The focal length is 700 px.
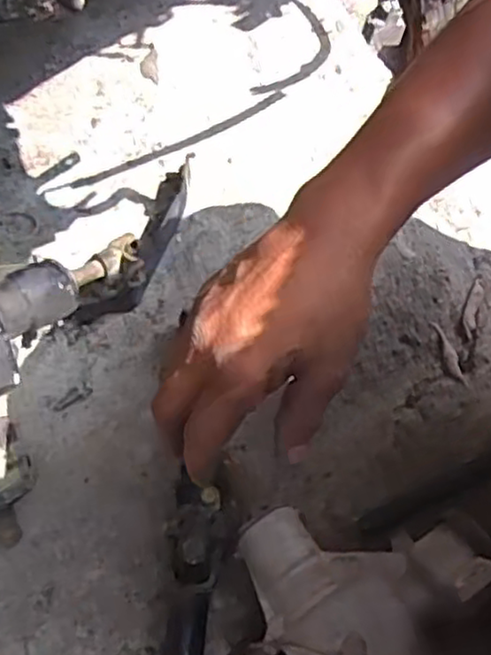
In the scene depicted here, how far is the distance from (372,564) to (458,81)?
0.334 meters

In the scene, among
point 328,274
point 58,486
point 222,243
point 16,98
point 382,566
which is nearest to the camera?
point 328,274

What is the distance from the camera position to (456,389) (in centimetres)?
61.1

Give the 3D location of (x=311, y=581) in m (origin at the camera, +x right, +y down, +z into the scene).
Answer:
(0.045, 0.172, 0.485)

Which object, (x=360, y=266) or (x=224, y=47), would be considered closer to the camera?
(x=360, y=266)

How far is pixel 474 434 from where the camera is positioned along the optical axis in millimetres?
592

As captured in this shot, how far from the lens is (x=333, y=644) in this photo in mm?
452

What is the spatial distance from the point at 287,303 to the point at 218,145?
391 millimetres

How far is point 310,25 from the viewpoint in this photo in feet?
2.433

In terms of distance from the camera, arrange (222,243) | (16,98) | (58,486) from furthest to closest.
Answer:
(16,98) > (222,243) > (58,486)

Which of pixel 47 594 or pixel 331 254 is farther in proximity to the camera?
pixel 47 594

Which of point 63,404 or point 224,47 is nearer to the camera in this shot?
point 63,404

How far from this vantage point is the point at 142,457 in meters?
0.568

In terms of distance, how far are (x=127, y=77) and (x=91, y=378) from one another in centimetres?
32.5

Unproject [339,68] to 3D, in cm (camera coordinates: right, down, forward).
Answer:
(9.8, -27.0, 71.4)

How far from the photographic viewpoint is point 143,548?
539mm

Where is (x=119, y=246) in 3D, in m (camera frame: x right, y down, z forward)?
(-0.108, -0.071, 0.604)

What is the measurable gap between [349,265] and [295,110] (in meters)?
0.408

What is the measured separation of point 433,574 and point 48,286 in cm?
34.2

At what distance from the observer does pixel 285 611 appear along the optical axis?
48.7cm

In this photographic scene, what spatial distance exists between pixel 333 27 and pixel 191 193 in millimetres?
264

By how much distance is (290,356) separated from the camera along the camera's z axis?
13.08 inches

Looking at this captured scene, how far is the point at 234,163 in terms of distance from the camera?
67.8 cm
